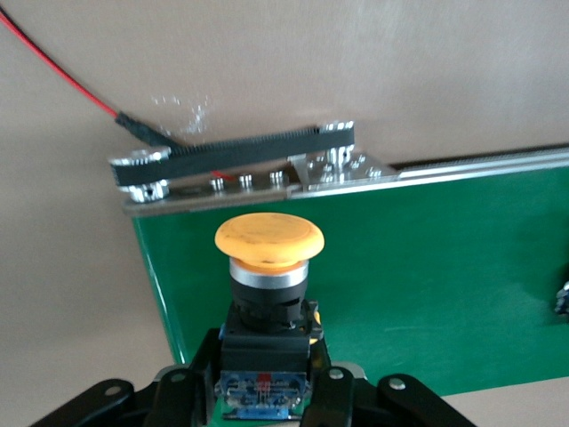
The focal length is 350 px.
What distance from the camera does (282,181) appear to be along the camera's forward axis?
17.0 centimetres

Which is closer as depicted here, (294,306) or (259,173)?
(294,306)

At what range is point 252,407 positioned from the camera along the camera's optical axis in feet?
0.424

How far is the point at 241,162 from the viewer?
17.0 cm

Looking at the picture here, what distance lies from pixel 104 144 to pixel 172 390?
0.164 metres

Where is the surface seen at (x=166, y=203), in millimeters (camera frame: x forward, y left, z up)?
(161, 57, 7)

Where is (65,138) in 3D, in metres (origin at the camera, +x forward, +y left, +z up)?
(0.208, 0.135, 0.048)

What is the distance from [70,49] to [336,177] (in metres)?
0.165

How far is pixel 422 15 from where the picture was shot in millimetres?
203

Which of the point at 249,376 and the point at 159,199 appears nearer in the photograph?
the point at 249,376

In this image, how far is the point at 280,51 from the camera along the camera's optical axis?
20.2 cm

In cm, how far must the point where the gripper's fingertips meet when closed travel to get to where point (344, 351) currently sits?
6.0

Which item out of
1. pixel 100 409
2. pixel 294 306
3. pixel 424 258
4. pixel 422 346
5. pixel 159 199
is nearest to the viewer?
pixel 100 409

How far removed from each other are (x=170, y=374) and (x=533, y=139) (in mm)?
268

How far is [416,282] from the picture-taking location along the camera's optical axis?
190 mm

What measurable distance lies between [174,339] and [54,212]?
11.9 cm

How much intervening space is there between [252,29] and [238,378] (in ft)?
0.595

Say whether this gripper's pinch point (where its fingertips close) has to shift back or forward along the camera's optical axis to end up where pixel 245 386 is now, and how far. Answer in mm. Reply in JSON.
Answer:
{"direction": "back", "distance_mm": 37}

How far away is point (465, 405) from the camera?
0.337 m

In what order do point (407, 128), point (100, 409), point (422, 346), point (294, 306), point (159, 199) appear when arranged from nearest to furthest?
point (100, 409) → point (294, 306) → point (159, 199) → point (422, 346) → point (407, 128)

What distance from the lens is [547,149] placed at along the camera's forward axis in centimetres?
24.2

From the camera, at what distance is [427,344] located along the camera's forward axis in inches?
8.13

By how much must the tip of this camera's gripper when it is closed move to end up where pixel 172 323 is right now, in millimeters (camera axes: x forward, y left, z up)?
(24, 53, 4)

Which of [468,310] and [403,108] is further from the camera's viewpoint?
[403,108]

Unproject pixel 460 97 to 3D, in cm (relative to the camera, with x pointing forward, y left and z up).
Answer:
(22.3, -11.3, 7.8)

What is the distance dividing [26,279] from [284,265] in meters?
0.221

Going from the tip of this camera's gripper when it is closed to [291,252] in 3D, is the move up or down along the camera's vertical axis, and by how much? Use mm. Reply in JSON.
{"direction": "up", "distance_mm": 51}
